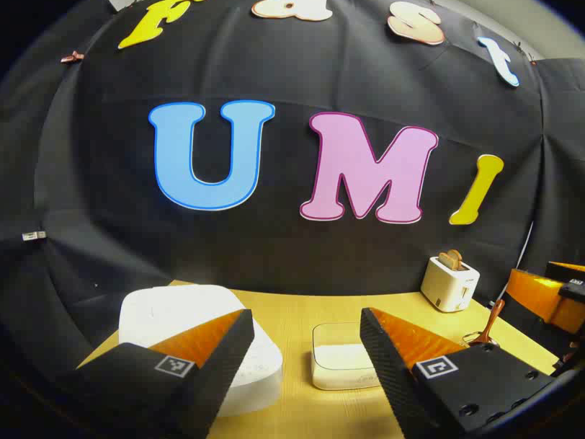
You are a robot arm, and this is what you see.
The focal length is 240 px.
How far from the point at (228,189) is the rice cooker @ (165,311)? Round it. The distance of the rice cooker @ (165,311) from the point at (228,189) is about 14 inches.
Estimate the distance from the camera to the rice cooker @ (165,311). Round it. The camera is separated from the rice cooker @ (165,311) by 13 inches.
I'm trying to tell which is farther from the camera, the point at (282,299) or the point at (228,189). Looking at the point at (282,299) and the point at (228,189), the one further back is the point at (282,299).
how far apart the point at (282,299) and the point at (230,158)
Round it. The point at (230,158) lies at a distance from the point at (282,299) of about 20 inches.
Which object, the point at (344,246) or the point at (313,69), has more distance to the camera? Of the point at (344,246) and the point at (313,69), the one farther from the camera is the point at (344,246).
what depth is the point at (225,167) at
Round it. The point at (225,167) appears at a camera distance of 21 inches.
